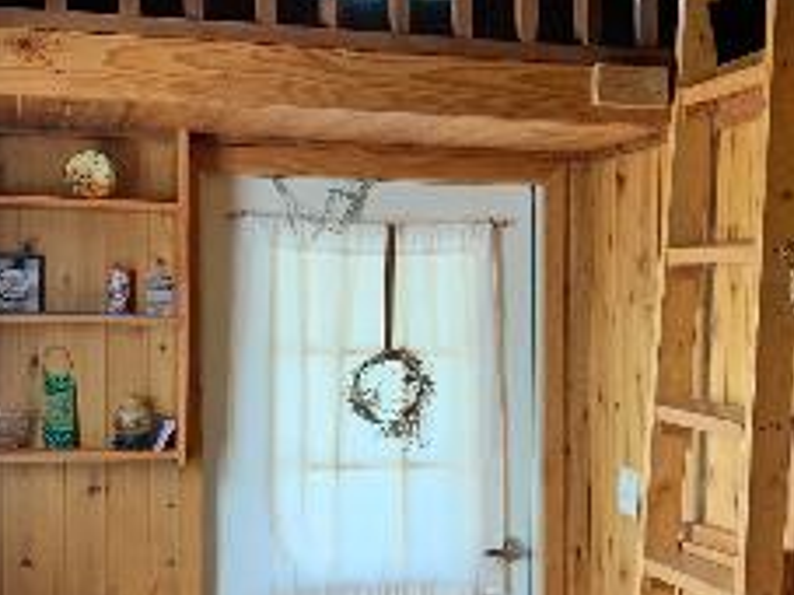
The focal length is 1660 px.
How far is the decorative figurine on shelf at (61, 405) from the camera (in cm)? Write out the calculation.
Endpoints: (58, 347), (60, 451)
Physical span ~ 26.2 cm
Apparent span = sqrt((60 - 58)**2 + (451 - 347)**2) = 104 px
Distance = focal length * physical span / apparent span = 1660 * 26.2 / 104 = 418.2 cm
